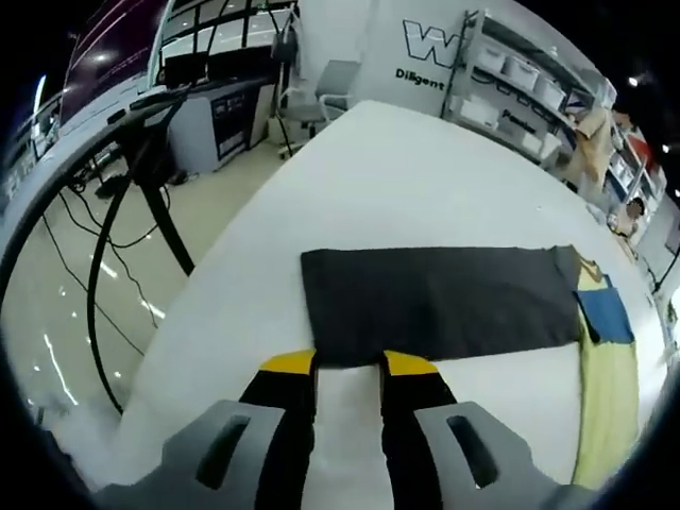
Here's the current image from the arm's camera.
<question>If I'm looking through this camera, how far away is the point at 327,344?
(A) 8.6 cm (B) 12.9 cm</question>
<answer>B</answer>
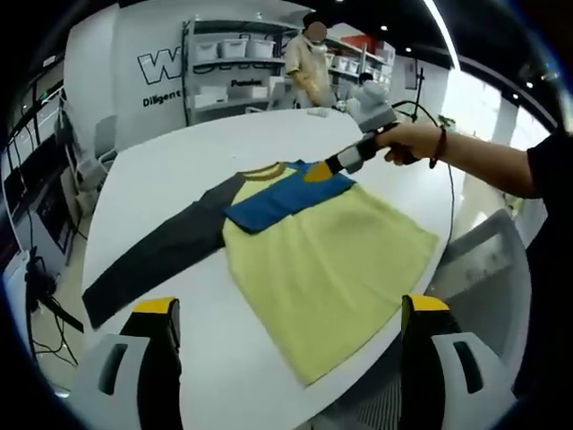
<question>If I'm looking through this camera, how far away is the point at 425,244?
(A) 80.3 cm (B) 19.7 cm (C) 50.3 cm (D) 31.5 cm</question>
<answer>D</answer>
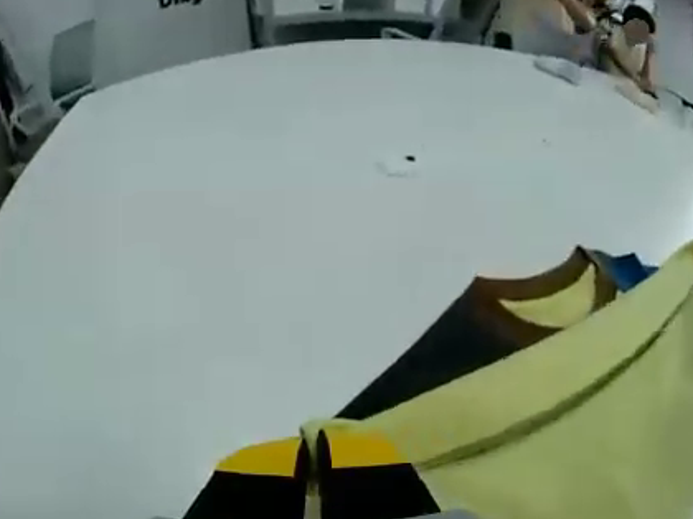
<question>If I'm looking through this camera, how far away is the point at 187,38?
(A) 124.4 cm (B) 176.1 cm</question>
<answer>B</answer>
